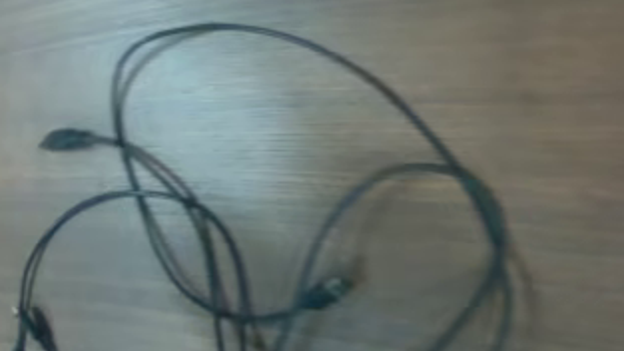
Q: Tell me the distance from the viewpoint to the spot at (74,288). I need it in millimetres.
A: 458 mm
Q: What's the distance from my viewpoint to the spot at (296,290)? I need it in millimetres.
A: 385 mm
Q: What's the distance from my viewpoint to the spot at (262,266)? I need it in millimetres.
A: 393 mm
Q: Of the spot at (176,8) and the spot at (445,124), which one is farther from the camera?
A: The spot at (176,8)
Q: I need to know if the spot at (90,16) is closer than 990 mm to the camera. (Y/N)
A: Y
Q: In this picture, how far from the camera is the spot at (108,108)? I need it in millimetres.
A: 439 mm
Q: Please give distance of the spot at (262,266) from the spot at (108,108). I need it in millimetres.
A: 157 mm
